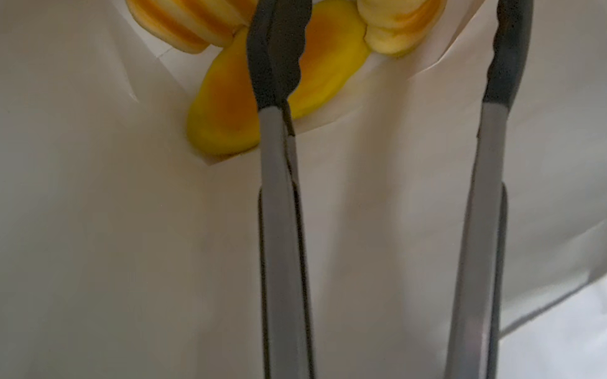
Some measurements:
(1) Please estimate how far point column 486, row 145 lies from point column 294, row 263. Measure in mm. No need to be exact.
Solution: 51
(2) Please estimate how far point column 347, row 97 lies from point column 279, row 168. Measure in mm. No need to be exact.
Solution: 179
(3) Please estimate how far point column 265, row 335 lies from point column 275, row 348. Measure in mm. No need to be exact.
Solution: 4
(4) How much distance separates the camera from point column 347, row 97? Measure in mm. No need to be exact.
Solution: 270
